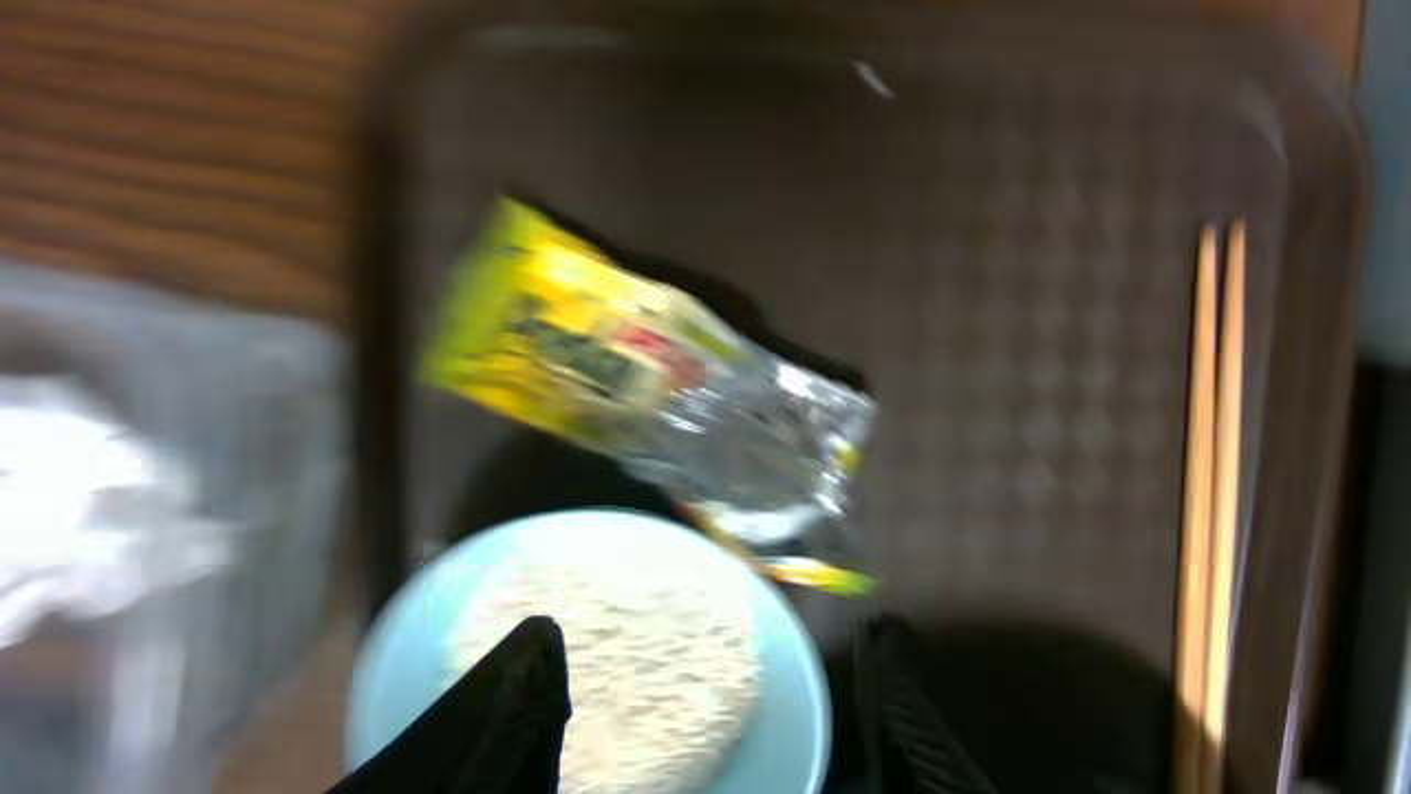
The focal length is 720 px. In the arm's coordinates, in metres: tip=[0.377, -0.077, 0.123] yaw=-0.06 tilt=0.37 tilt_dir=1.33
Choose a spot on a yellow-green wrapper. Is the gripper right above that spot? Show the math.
Yellow-green wrapper: at (642, 398)
Going straight down, the gripper lands at: (678, 475)
Error right in the image ≈ -0.010 m
Error up in the image ≈ 0.023 m
Image right, in the arm's axes = (cos(yaw), sin(yaw)) = (cos(-0.06), sin(-0.06)) = (0.998, -0.060)
Image up, in the arm's axes = (-sin(yaw), cos(yaw)) = (0.060, 0.998)
Move = error right × image right + error up × image up = -0.010 × (0.998, -0.060) + 0.023 × (0.060, 0.998) = (-0.009, 0.024) m
New position = tip + move = (0.377, -0.077) + (-0.009, 0.024) = (0.368, -0.053) m
Distance to move = √((-0.009)² + 0.024²) = 0.026 m
Lined up (within 0.02 m)? 0.026 ≥ 0.02, so no
